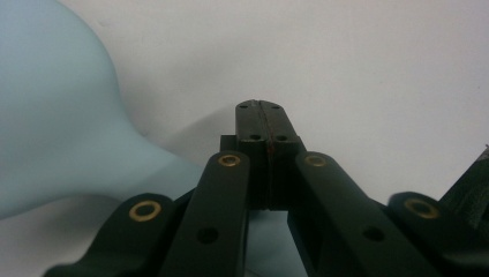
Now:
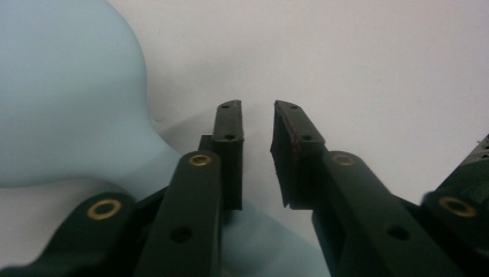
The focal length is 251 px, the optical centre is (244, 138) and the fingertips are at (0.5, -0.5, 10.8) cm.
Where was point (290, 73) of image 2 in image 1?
[284, 77]
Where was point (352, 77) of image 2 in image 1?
[352, 80]
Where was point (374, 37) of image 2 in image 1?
[375, 36]
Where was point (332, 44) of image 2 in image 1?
[330, 45]
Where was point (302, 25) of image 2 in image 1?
[297, 25]
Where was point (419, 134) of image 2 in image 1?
[424, 139]
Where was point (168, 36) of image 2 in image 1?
[152, 42]
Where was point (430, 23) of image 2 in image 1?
[434, 20]
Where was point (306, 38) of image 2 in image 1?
[301, 39]
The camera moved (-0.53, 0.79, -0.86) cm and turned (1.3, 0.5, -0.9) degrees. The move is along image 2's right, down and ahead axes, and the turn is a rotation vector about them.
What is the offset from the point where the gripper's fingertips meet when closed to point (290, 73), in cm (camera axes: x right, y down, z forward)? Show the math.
Same point in image 1: (284, 77)
Lens distortion: small
Without the rotation = (284, 77) rotated by (-1.3, -0.5, 0.9) degrees = (282, 84)
Disparity in y = 84 − 73 = 11 px
Pixels from centre = 84 − 138 = -54 px
Depth = (focal length × move down − pixels from centre × move ahead) / disparity = (251 × 0.79 − (-54) × (-0.86)) / 11 = (198.29 − 46.44) / 11 = 151.85 / 11 = 13.8 cm
Right of the camera = (x − centre x) × depth / focal length = (290 − 244) × 13.8 / 251 = 2.5 cm
Down from the camera = (y − centre y) × depth / focal length = (73 − 138) × 13.8 / 251 = -3.6 cm
Offset = (right, down, depth) − fingertips = (2.5, -3.6, 13.8) − (0.5, -0.5, 10.8) = (2.0, -3.1, 3.0) cm
Would closing now pinch that exact spot? no
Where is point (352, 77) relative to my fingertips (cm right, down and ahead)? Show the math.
Same point in image 1: (352, 80)
Lens distortion: small
Without the rotation = (352, 80) rotated by (-1.3, -0.5, 0.9) degrees = (350, 88)
Disparity in y = 88 − 77 = 11 px
Pixels from centre = 88 − 138 = -50 px
Depth = (focal length × move down − pixels from centre × move ahead) / disparity = (251 × 0.79 − (-50) × (-0.86)) / 11 = (198.29 − 43) / 11 = 155.29 / 11 = 14.1 cm
Right of the camera = (x − centre x) × depth / focal length = (352 − 244) × 14.1 / 251 = 6.1 cm
Down from the camera = (y − centre y) × depth / focal length = (77 − 138) × 14.1 / 251 = -3.4 cm
Offset = (right, down, depth) − fingertips = (6.1, -3.4, 14.1) − (0.5, -0.5, 10.8) = (5.6, -2.9, 3.3) cm
Would closing now pinch that exact spot? no
